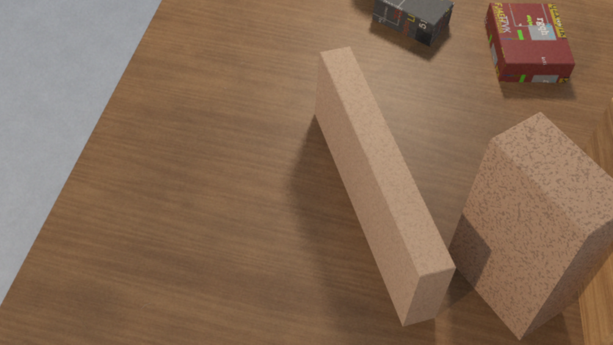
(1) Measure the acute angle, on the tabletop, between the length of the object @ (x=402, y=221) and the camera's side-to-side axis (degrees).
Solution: 73°
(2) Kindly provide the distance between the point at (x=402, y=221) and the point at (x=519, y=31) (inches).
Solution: 12.3 inches
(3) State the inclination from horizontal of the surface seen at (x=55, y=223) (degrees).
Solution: 0°
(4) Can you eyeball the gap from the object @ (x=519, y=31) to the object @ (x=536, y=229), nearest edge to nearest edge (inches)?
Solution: 7.1 inches
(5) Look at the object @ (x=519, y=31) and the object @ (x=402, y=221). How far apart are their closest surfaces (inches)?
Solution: 6.5 inches
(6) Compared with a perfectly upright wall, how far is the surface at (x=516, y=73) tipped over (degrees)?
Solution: 0°
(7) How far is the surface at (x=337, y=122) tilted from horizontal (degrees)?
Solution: 90°
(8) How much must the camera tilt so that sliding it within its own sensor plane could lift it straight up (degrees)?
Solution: 54°
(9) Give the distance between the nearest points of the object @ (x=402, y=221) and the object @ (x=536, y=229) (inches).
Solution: 1.2 inches
